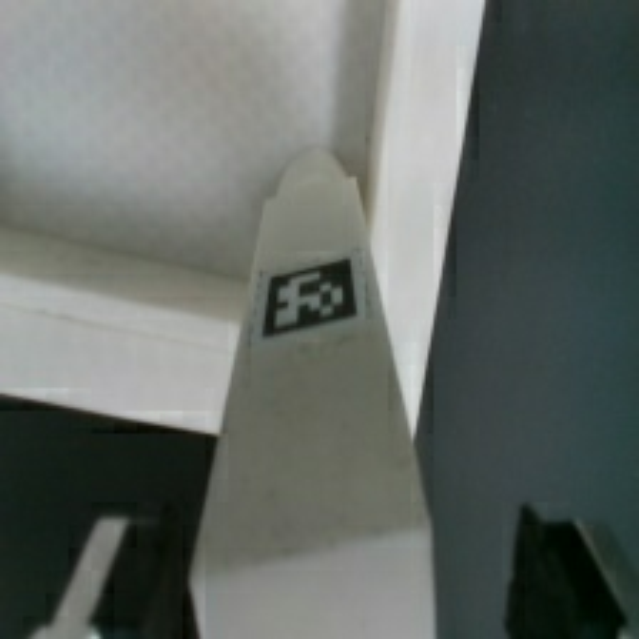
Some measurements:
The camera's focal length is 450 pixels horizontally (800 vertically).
Please determine whether the surface at (49, 212) is closer to the camera than the surface at (64, 457).

yep

How much further away from here is the surface at (84, 477) than the surface at (340, 41)? Reply in plain English.

by 39 millimetres

Which one is farther, camera-wise: the surface at (455, 560) or the surface at (178, 169)? Reply in plain English.

It's the surface at (455, 560).

Compute the depth of the surface at (375, 255) in camera coordinates. Reply in plain English.

Close to 165 millimetres.

What's the spatial distance between the surface at (64, 457) and the surface at (340, 41)? Reply in plain English.

Just about 161 millimetres.

